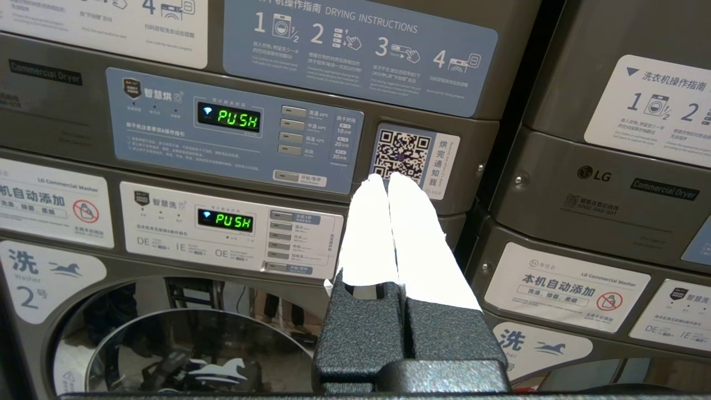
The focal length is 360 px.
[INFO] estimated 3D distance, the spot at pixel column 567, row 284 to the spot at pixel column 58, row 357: 79 cm
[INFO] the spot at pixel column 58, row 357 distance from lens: 59 cm
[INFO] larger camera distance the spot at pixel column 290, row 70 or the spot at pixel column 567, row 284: the spot at pixel column 567, row 284
